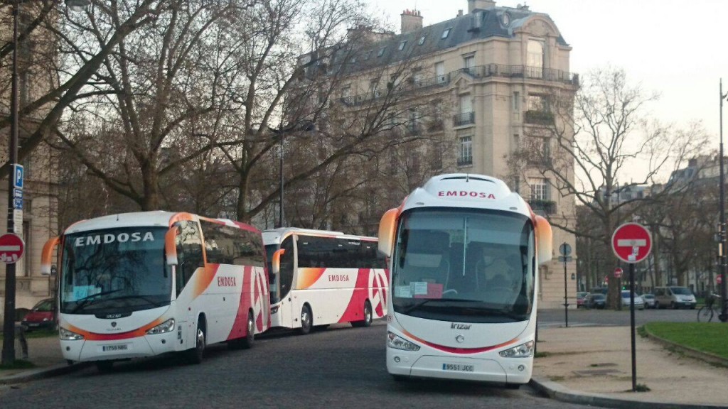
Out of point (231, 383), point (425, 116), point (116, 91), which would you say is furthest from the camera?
point (425, 116)

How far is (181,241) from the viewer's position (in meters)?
20.2

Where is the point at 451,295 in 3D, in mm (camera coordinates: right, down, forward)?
(1283, 1336, 14797)

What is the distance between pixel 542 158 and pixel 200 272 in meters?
37.8

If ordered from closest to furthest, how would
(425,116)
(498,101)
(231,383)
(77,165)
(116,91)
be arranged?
(231,383), (116,91), (77,165), (425,116), (498,101)

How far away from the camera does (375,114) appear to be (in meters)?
36.5

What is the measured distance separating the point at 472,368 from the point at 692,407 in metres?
3.07

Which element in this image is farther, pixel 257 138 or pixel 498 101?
pixel 498 101

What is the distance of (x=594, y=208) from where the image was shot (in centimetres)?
6175

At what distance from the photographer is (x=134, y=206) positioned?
167ft

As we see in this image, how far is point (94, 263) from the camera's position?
19.3 metres

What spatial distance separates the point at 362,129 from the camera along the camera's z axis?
1428 inches

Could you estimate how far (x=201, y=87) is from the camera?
28.4m

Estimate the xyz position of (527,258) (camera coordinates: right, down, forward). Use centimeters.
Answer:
(249, 81, 1523)

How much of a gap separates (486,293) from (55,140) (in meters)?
19.4

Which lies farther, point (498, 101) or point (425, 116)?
point (498, 101)

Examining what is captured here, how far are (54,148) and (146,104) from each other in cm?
386

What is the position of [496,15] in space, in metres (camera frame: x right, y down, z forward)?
(9.55, -13.59, 72.31)

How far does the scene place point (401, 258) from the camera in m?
15.3

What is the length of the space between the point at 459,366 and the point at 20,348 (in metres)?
13.2

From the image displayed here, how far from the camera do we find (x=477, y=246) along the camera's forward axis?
597 inches

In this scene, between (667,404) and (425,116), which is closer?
(667,404)

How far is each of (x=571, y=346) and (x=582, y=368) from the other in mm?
5637
